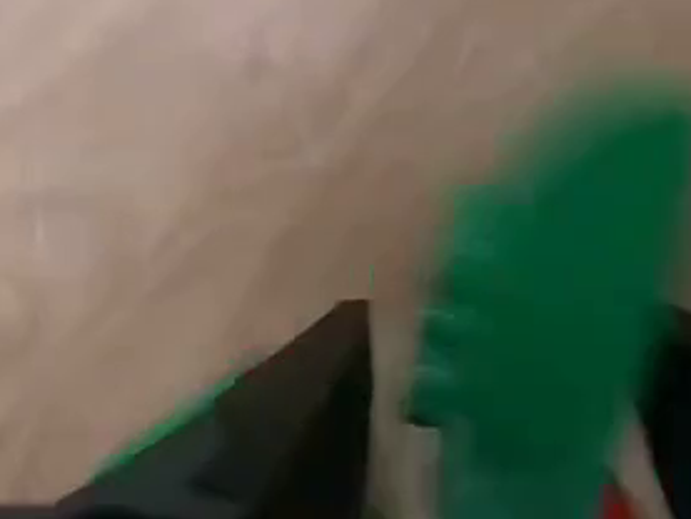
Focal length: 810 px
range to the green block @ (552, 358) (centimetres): 9
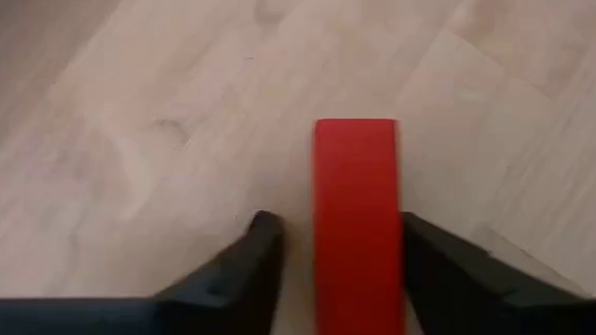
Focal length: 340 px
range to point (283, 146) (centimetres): 9
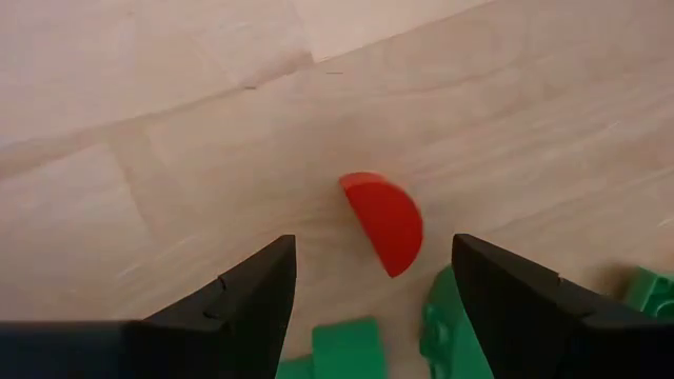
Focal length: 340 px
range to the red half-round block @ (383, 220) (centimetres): 12
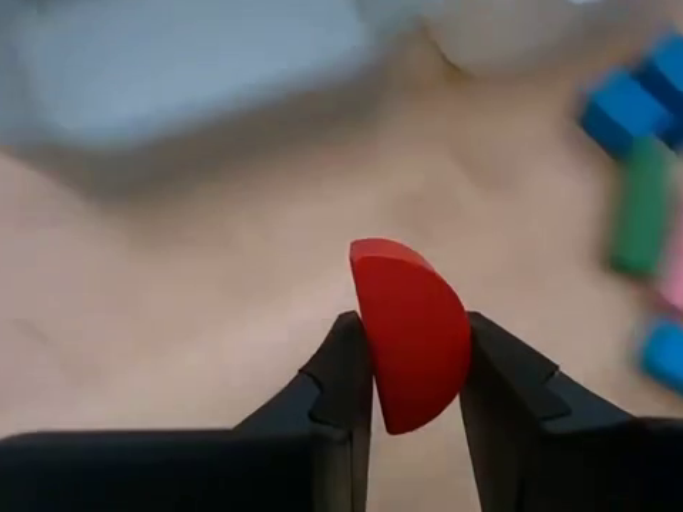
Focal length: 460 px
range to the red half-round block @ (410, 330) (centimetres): 9
